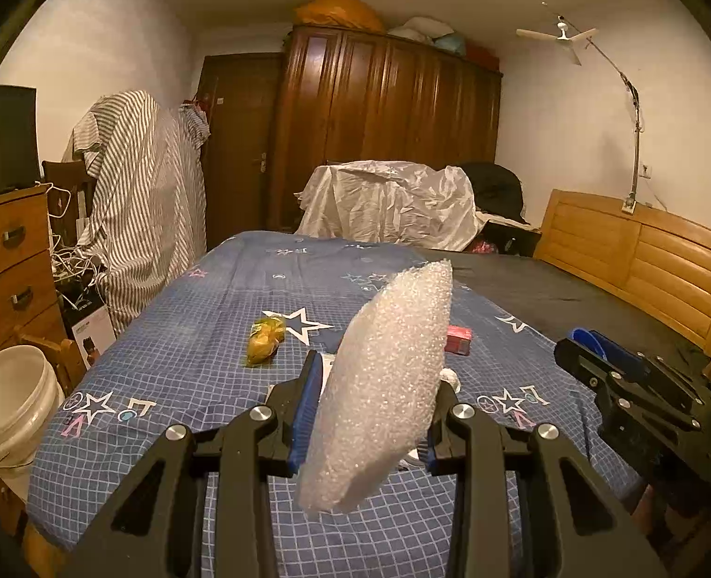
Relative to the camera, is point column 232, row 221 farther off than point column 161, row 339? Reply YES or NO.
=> YES.
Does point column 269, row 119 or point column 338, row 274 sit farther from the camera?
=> Point column 269, row 119.
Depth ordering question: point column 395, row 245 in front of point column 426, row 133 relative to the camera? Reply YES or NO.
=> YES.
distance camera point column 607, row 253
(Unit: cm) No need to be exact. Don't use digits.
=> One hundred eight centimetres.
